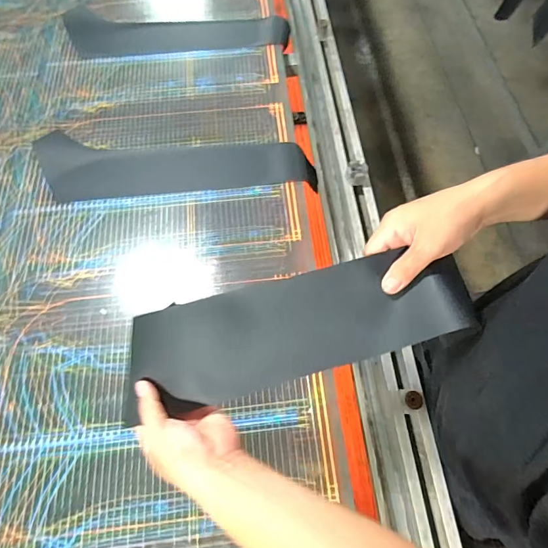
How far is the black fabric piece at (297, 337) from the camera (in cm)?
39.6
